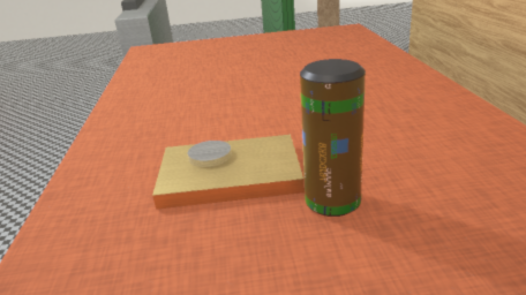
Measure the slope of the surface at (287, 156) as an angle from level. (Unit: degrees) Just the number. 0
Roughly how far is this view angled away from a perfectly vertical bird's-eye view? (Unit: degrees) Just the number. 63
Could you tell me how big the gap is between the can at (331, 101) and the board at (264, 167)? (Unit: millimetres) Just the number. 7
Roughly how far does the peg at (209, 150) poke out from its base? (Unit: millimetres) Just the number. 8
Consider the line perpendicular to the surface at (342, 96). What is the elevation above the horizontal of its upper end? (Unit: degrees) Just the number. 0
